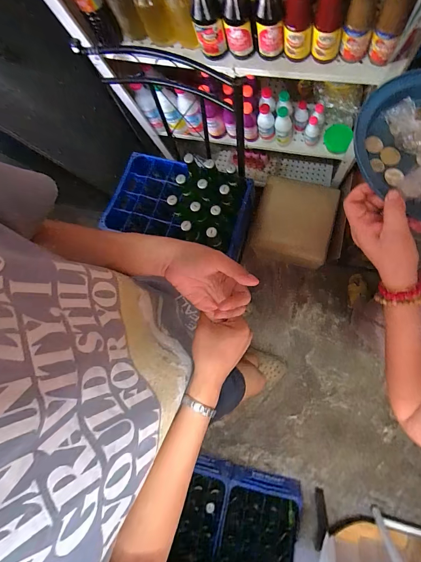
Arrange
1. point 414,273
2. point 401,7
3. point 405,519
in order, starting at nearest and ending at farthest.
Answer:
point 414,273 → point 401,7 → point 405,519

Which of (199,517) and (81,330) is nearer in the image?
(81,330)

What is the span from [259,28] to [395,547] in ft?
5.247

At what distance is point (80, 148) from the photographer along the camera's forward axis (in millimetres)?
1004

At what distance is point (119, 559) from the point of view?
37.9 cm

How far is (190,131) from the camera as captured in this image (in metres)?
0.954

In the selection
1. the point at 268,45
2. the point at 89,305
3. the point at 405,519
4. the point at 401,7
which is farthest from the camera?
the point at 405,519

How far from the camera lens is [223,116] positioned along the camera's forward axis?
2.735ft

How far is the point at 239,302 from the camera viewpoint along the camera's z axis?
0.404 m

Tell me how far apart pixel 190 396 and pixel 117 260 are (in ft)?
0.661

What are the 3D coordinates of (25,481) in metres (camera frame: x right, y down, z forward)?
(-0.111, 0.120, 0.248)

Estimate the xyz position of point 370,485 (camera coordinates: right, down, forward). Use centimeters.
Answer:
(65.2, 77.0, 125.9)

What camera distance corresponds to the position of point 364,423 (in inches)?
49.80

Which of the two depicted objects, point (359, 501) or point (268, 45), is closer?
point (268, 45)

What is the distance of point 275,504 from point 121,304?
1.127m

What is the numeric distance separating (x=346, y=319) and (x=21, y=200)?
1218mm

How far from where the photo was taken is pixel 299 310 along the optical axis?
4.371ft

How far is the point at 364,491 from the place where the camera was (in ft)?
4.155

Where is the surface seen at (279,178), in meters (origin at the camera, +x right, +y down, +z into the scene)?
(0.281, -0.420, 1.100)

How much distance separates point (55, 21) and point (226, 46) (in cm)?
34.1

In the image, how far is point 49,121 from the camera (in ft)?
3.051

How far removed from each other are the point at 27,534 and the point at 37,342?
4.60 inches

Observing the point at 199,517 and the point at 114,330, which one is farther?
the point at 199,517
